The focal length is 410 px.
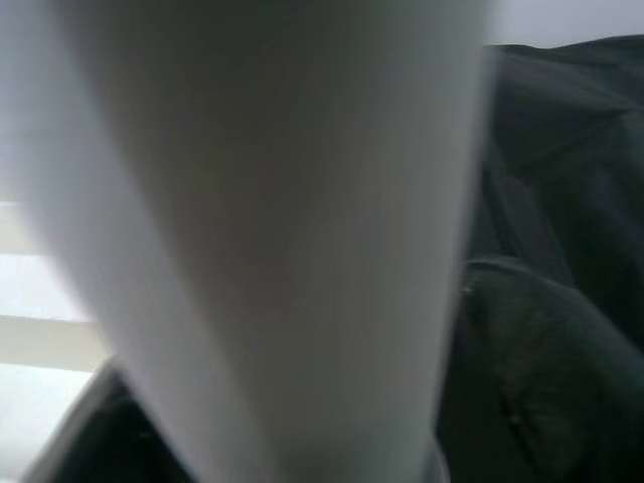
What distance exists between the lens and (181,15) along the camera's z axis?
3.9cm

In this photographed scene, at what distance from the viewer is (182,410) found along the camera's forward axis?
0.06 m

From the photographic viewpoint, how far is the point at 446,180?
65 mm

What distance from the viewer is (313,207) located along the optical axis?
1.95 inches

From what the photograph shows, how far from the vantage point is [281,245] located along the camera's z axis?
0.08m

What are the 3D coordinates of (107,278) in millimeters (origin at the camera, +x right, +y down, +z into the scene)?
(-39, 8, 73)

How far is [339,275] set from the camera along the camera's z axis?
3.53 inches

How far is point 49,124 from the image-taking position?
0.07m

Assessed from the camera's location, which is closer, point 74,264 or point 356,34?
point 356,34

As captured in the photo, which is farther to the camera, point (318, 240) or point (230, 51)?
point (318, 240)

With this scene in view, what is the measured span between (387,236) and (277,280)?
1.61 inches

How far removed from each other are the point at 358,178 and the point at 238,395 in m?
0.07

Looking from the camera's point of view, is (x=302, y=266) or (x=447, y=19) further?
(x=302, y=266)

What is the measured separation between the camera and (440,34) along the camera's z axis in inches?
2.38

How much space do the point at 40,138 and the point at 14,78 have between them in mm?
12

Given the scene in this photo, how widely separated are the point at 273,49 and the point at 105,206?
0.04 m

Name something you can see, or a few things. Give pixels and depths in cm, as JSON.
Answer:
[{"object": "leg", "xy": [283, 231], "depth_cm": 8.3}]

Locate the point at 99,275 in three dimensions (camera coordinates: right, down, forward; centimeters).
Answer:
(-4.3, 0.8, 7.9)
